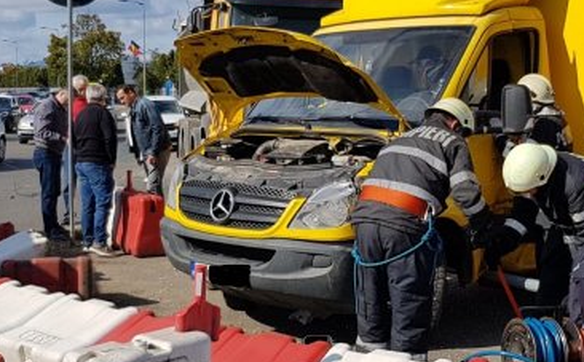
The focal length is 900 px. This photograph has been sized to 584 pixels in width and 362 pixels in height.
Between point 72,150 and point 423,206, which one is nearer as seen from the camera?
point 423,206

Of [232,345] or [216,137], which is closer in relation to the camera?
[232,345]

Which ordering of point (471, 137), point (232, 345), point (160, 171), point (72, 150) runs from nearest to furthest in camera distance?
point (232, 345)
point (471, 137)
point (72, 150)
point (160, 171)

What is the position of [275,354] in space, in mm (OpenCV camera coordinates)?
(-91, 967, 5062)

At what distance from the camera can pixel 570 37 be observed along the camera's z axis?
23.4ft

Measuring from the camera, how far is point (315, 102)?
7316 mm

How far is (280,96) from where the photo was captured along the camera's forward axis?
7442 millimetres

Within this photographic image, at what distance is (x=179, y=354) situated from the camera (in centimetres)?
418

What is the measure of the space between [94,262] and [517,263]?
14.7 ft

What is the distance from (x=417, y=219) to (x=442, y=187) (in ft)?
0.84

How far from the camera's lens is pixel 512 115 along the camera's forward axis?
586 cm

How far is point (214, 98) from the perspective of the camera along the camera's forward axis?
25.2 ft

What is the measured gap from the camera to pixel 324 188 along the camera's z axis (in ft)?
19.4

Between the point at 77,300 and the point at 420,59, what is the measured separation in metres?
3.01

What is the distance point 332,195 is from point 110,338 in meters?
1.64

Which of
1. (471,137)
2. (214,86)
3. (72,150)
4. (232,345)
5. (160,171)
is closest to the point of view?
(232,345)

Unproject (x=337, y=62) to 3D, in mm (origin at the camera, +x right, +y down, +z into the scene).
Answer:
(311, -805, 6102)

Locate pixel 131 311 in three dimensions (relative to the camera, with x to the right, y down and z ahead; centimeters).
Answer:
(-102, 83, 583)

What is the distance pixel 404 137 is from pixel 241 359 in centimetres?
162

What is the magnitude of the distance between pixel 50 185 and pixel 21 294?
4.20 m

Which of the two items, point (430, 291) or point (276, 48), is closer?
point (430, 291)

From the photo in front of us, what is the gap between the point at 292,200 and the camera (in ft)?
19.5

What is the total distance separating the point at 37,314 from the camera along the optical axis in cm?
591
